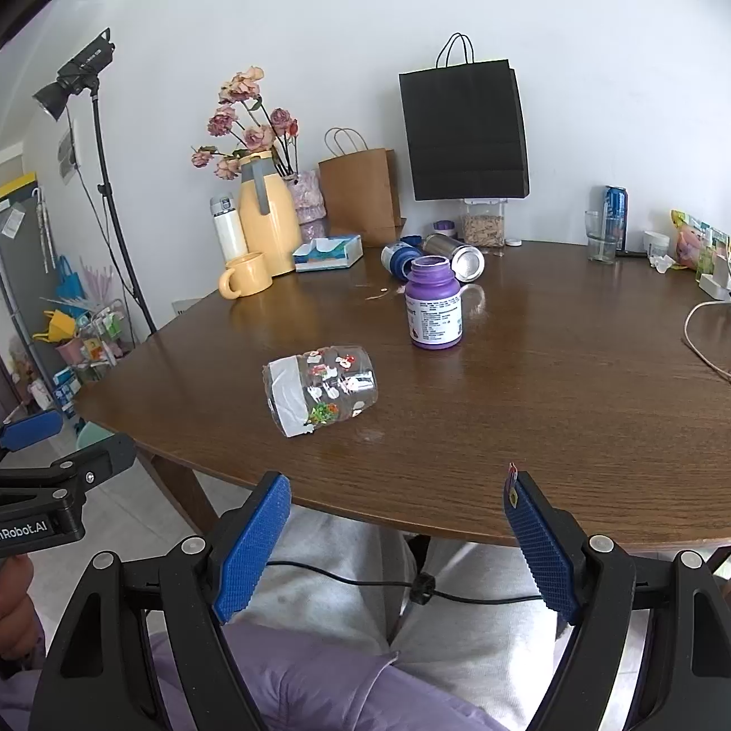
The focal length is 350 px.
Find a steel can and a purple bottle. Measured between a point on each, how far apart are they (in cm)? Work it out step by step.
Steel can: at (466, 260), depth ≈ 54.3 cm
Purple bottle: at (432, 290), depth ≈ 35.7 cm
Offset in the image plane ≈ 13.1 cm
Depth offset = 54.3 - 35.7 = 18.6 cm
Straight-line distance = √(offset in the image plane² + depth offset²) = √(13.1² + 18.6²) = 22.8 cm
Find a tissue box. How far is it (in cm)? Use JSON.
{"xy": [335, 252], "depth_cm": 69.2}
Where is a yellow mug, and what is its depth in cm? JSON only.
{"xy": [248, 273], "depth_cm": 64.9}
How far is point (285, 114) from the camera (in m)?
0.597
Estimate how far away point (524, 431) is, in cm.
27.8
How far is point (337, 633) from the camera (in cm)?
24.9
